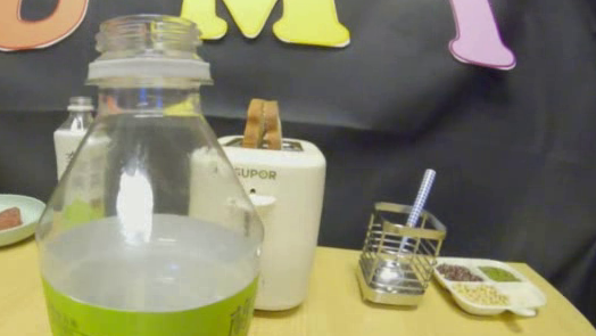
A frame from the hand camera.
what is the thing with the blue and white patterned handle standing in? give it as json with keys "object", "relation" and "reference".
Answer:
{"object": "utensil with patterned handle", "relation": "in", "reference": "metal wire basket"}
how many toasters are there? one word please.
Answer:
one
Give me the direct distance from point (258, 181) to the bottle at pixel (147, 288). Give it in cm. Leave out the unit.
Answer:
23.3
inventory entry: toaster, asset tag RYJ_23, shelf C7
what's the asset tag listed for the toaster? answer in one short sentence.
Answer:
the toaster's asset tag is RYJ_23.
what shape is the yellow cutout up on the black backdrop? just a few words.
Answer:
like a letter m
